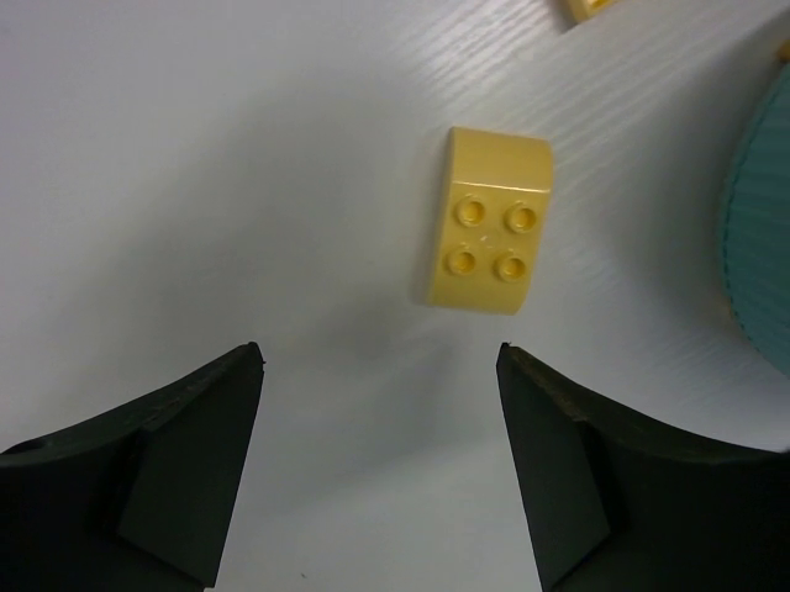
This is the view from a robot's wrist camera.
Moving sideways, through which edge could the teal dish at column 759, row 234 leave the frame after the shorter trip: right or left? Return JSON.
=> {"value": "right"}
Turn this picture through a half turn: is the teal dish at column 759, row 234 then on the right or left of it? Return JSON.
=> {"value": "left"}
